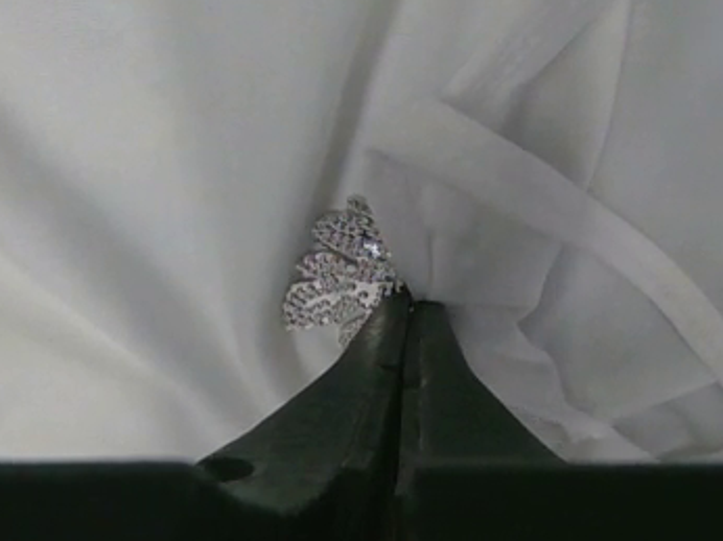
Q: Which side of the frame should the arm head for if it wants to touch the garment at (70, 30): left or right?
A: left
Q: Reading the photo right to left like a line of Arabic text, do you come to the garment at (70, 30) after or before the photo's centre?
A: after
